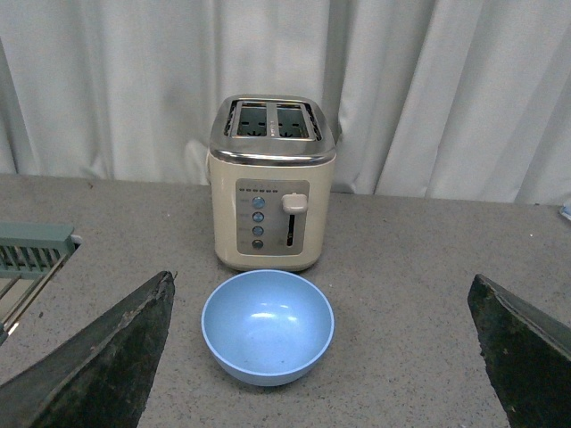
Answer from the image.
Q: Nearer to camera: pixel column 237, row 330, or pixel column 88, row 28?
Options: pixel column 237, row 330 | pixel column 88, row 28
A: pixel column 237, row 330
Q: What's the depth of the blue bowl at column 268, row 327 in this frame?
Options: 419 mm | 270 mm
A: 419 mm
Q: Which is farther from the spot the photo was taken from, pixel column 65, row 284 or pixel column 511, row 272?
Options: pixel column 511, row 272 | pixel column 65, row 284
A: pixel column 511, row 272
